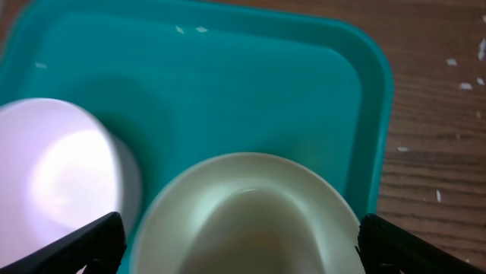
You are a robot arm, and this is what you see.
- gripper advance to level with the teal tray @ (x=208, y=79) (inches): 4.8
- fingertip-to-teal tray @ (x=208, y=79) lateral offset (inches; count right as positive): -1.0
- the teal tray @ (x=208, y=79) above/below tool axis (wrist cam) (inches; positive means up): 1.2
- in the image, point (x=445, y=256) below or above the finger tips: below
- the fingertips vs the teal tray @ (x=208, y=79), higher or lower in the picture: lower
